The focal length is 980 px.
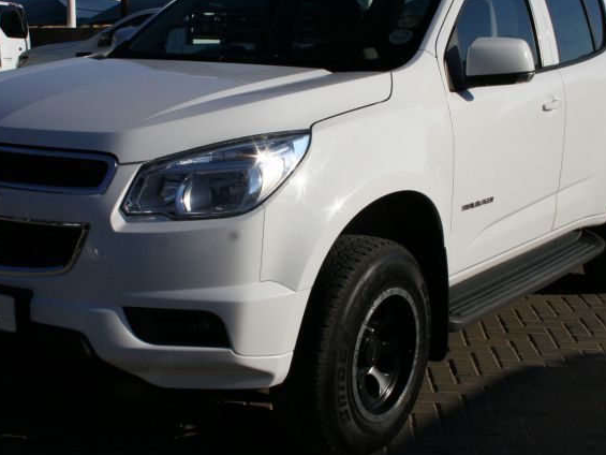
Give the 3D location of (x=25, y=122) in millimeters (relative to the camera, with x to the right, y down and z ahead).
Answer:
(-939, -354, 3291)

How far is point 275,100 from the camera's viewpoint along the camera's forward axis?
10.8 feet

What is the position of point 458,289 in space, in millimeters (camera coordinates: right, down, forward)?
(674, 267, 4239)

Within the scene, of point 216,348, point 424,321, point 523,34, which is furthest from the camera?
point 523,34

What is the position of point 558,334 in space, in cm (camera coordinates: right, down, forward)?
(137, 57, 526)

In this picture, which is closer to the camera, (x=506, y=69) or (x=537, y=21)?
(x=506, y=69)

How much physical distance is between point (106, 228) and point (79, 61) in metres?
1.50

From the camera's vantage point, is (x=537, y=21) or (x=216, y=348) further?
(x=537, y=21)

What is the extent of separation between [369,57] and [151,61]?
0.97 meters

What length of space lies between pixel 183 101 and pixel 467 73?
1265mm

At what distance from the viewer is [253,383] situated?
3170mm

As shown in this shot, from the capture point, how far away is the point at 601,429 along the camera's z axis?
400cm

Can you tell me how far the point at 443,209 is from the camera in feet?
12.6

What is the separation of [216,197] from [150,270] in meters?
0.31

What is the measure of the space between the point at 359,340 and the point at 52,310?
1064 mm

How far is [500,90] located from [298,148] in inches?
55.6

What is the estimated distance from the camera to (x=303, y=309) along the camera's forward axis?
10.5 feet

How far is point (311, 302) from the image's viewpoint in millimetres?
3282

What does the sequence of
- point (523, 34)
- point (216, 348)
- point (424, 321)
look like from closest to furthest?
point (216, 348) < point (424, 321) < point (523, 34)

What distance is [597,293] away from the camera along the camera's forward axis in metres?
6.09

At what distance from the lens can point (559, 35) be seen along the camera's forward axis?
196 inches

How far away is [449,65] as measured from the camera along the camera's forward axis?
3.99m

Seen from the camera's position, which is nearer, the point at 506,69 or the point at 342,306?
the point at 342,306
